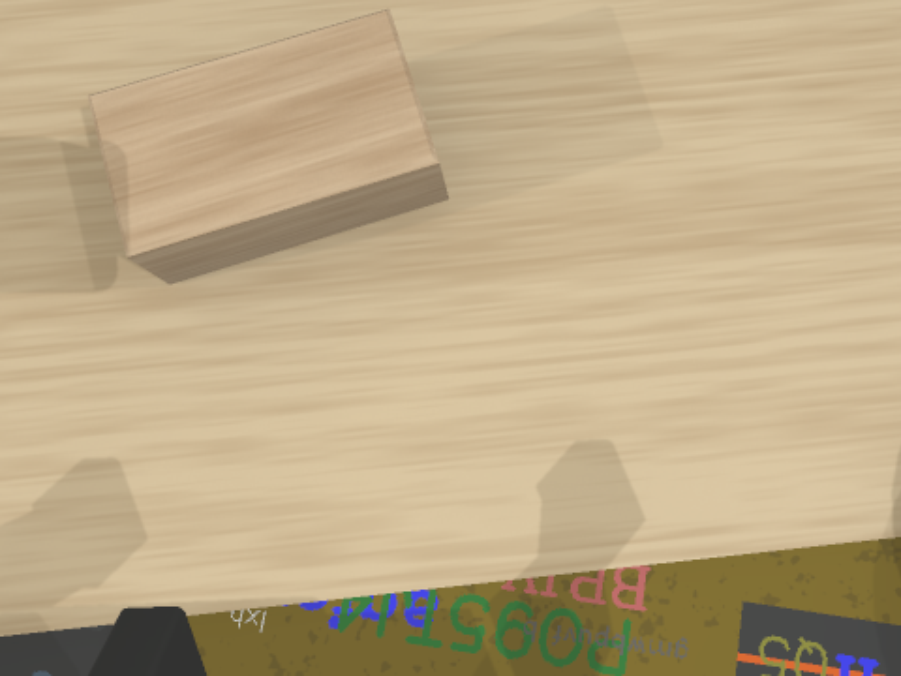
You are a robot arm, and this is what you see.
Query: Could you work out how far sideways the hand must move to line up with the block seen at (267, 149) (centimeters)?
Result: About 6.6 centimeters left, I think.
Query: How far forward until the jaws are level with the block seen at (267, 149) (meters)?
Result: About 0.109 meters along the axis.
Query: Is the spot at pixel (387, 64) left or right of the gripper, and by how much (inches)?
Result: 1.5 inches left or so.
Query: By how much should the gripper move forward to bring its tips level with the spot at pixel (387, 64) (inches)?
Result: The spot at pixel (387, 64): 4.9 inches.
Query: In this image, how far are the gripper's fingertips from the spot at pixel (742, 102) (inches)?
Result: Approximately 6.3 inches.
